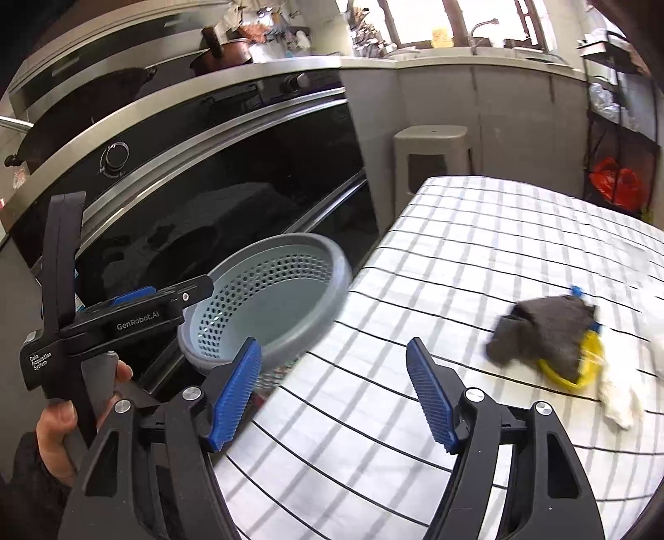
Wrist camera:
Where along the depth axis is point <481, 226>, counting from the camera?
1) 204 millimetres 2) 345 millimetres
Answer:
2
does point <236, 185> exceed 700 millimetres in distance from the camera
1) No 2) Yes
Answer:
1
hey which is further back, point <316, 458> or point <505, 101>
1) point <505, 101> 2) point <316, 458>
Answer:
1
Need to know if point <518, 232> is further from the camera than point <332, 192>.
1) No 2) Yes
Answer:
1
What distance separates point <236, 254> from the camera?
1) 434 millimetres 2) 719 millimetres
Answer:
1
Estimate how far point <236, 254> lies from point <505, 101> in the physical scene.
1) 1161 millimetres 2) 4243 millimetres 3) 8112 millimetres 4) 2219 millimetres
Answer:
1
